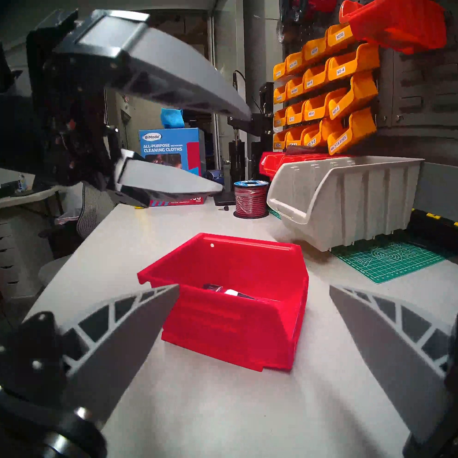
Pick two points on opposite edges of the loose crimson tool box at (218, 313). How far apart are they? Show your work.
Physical size ≈ 13.0 cm
Edges: (213, 357), (228, 236)
Size in pixels = sqrt((228 - 213)^2 + (357 - 236)^2) = 122 px
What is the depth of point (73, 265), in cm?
35.5
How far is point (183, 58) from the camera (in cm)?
9.0
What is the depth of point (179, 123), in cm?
67.2
